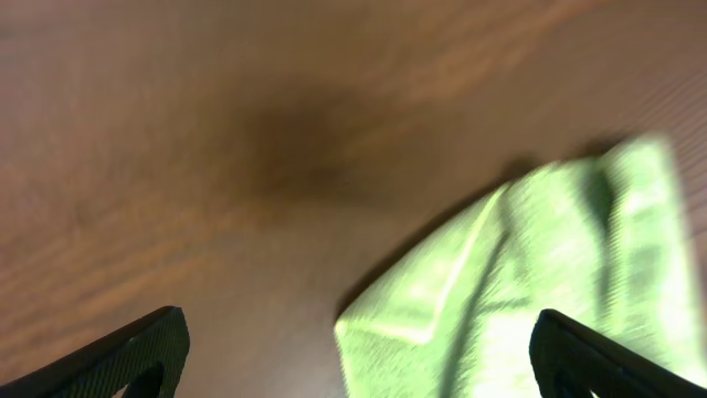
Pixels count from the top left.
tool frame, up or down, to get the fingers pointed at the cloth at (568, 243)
You'd move down.
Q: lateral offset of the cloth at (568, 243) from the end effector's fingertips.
0.121 meters right, roughly.
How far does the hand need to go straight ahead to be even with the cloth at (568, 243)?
0.100 meters more.
